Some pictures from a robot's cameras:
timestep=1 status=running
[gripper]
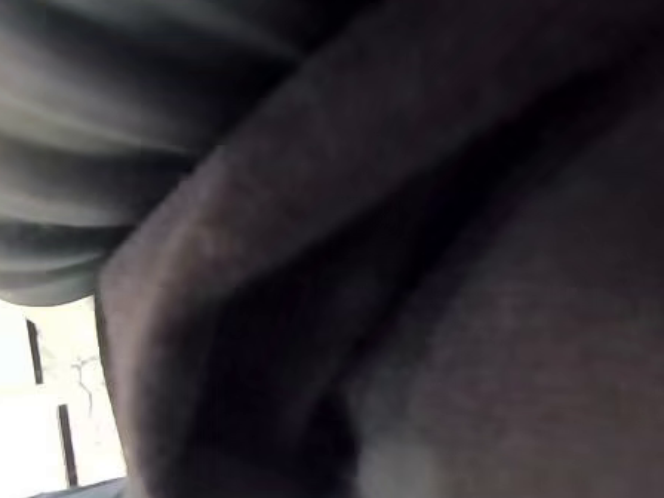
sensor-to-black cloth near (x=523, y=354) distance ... 75 mm.
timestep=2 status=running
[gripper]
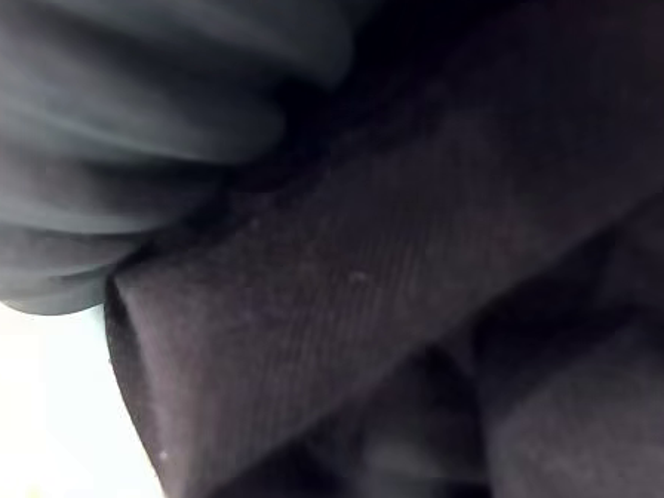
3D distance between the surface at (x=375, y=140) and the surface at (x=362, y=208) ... 9 mm.
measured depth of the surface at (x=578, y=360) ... 67 mm.
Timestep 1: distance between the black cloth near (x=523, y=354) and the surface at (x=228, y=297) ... 49 mm.
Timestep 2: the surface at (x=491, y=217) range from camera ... 61 mm.
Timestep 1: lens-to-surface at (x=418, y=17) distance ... 52 mm.
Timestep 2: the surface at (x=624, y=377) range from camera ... 66 mm.
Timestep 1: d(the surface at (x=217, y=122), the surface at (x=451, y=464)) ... 65 mm.
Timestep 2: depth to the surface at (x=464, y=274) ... 62 mm.
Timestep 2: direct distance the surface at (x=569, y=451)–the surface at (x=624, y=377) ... 13 mm.
